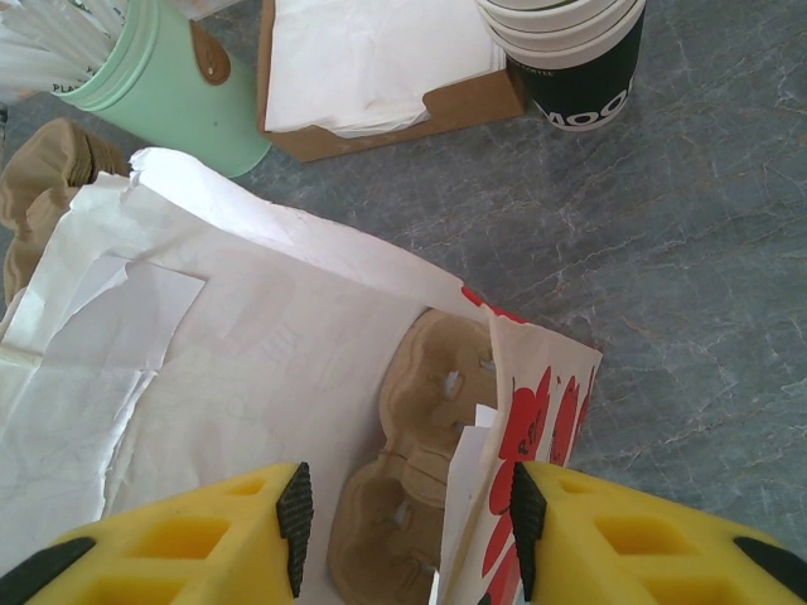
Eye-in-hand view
Q1. Seen from the wrist camera, is moving the green cup at (169, 85) toward the brown cup carrier at (387, 523) a move to the right or to the left?
[A] right
[B] left
A1. A

Q2. Which horizontal direction in the frame leads the green cup at (169, 85) to the cardboard box at (488, 97)?
[A] left
[B] right
A2. B

Q3. Toward the green cup at (169, 85) in the image: is the brown cup carrier at (387, 523) moved up or down?
[A] down
[B] up
A3. B

Q4. Compared to the brown cup carrier at (387, 523), is the cardboard box at (488, 97) down or up on screen?
[A] down
[B] up
A4. B

